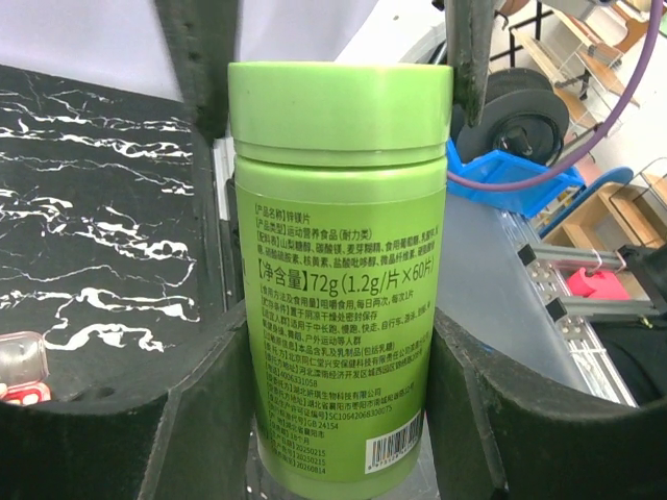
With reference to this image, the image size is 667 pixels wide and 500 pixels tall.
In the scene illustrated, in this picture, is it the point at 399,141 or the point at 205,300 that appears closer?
the point at 399,141

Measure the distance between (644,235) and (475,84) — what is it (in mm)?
2200

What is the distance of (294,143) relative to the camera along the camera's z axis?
0.08 meters

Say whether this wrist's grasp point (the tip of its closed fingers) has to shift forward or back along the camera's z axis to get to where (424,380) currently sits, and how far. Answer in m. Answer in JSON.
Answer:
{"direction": "back", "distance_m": 0.033}

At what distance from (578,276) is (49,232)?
0.81 m

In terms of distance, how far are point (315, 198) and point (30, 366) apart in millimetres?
397

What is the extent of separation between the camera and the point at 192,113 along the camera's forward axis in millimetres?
100

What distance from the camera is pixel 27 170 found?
0.49 m

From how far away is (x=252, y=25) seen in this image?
635 millimetres

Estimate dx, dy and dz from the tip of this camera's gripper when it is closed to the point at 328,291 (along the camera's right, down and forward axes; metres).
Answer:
(-0.003, -0.011, -0.058)

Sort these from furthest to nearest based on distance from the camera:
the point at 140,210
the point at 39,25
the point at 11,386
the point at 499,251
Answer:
the point at 499,251 > the point at 39,25 > the point at 140,210 > the point at 11,386

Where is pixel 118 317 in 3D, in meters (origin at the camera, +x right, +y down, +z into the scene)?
(-0.205, 0.064, 0.433)

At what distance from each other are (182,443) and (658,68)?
2661 millimetres

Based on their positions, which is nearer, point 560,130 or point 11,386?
point 11,386

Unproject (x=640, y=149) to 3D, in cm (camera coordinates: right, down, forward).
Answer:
(146.2, -47.9, 208.7)

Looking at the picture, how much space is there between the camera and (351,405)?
10.4 centimetres

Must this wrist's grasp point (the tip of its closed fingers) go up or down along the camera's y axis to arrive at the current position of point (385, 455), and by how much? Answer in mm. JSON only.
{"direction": "down", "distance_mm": 34}

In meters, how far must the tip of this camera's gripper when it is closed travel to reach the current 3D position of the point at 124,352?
0.34

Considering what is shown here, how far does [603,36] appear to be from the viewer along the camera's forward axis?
2202 millimetres

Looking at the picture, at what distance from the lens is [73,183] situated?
1.653 ft

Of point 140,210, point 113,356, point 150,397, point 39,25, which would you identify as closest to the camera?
point 150,397

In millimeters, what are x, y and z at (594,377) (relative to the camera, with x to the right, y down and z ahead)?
(391, 191, 657)

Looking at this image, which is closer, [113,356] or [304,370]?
[304,370]

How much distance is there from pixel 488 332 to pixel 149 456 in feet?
2.02

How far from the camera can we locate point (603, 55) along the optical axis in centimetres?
209.9

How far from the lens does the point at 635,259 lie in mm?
854

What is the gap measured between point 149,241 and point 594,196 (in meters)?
2.13
